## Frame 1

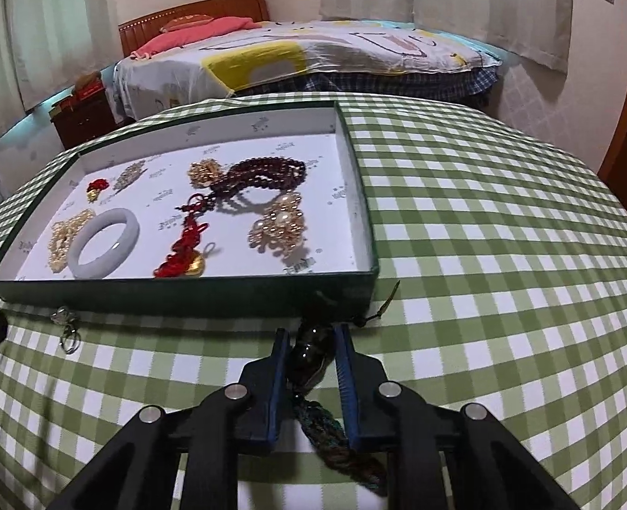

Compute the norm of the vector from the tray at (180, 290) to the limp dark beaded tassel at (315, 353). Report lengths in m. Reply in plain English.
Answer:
I get 0.065m.
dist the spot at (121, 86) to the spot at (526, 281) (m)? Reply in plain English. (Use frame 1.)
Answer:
Looks like 2.170m.
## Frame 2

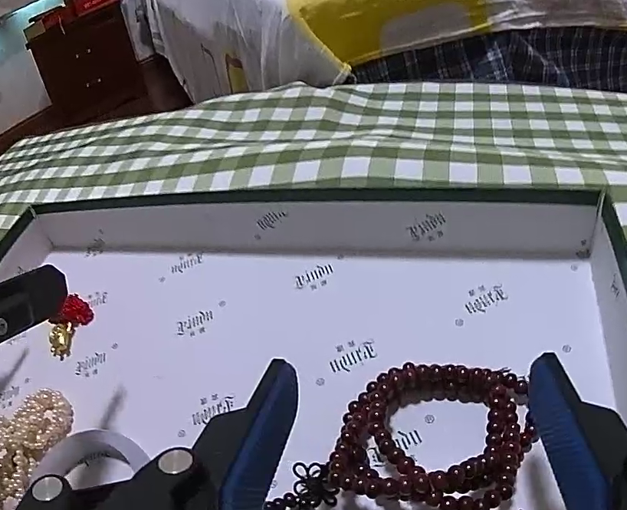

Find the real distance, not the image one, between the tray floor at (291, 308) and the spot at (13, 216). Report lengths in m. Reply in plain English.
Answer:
Estimated: 0.296m.
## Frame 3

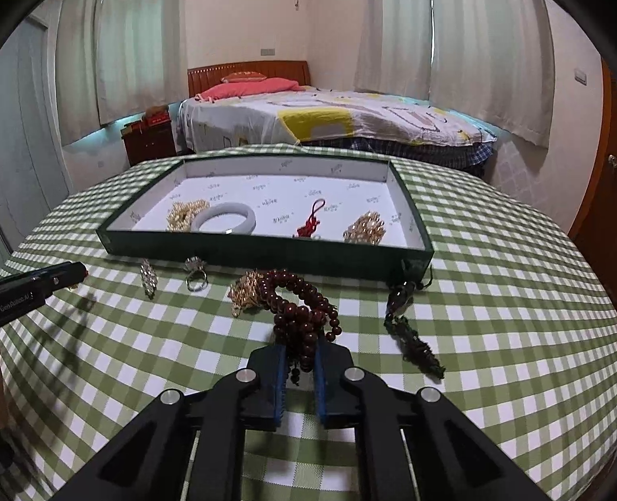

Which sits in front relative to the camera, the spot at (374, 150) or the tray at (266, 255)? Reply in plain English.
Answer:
The tray at (266, 255), I think.
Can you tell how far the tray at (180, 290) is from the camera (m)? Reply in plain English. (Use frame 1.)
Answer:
Depth: 0.116m.
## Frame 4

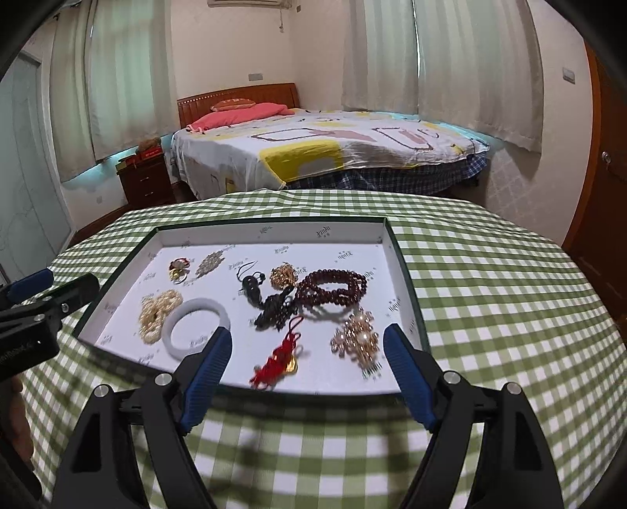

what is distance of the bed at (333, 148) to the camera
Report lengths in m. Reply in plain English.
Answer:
Approximately 0.549m.
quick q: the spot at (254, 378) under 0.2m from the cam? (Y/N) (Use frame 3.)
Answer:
Y.
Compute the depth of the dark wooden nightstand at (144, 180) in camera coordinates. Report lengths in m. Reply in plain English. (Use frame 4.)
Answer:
Its depth is about 1.640m.
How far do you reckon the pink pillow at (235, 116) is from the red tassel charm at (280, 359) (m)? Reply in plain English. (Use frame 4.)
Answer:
I'd say 2.132m.
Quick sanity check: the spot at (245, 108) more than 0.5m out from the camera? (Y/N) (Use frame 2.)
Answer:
N.
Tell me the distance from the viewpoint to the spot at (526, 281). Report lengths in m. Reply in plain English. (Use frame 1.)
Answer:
Its depth is about 0.144m.
